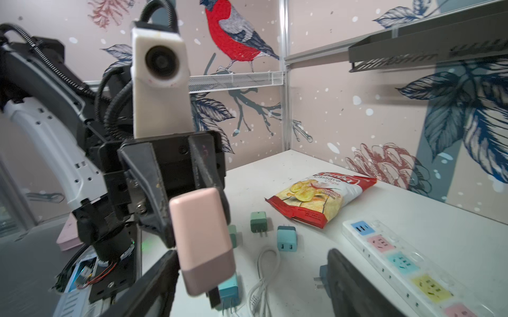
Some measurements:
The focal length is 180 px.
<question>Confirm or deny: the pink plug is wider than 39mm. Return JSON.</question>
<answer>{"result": false}</answer>
